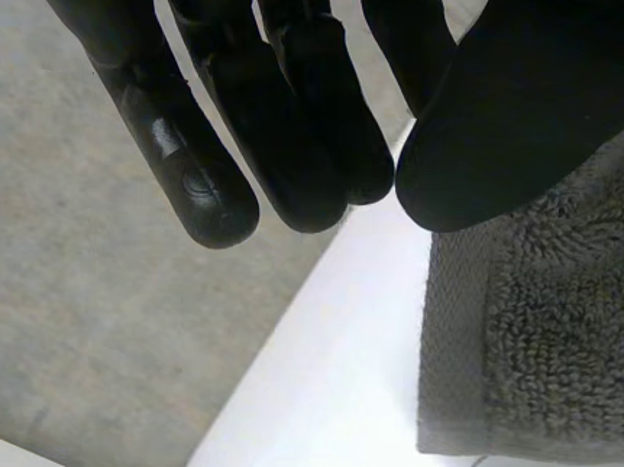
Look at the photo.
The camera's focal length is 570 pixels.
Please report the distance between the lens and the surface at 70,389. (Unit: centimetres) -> 53
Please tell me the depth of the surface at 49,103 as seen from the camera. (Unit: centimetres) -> 50
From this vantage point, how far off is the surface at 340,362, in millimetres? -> 396
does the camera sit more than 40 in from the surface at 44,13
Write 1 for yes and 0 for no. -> 0
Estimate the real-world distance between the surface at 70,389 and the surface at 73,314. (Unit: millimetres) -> 69
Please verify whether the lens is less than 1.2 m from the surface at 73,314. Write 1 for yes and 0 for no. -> 1
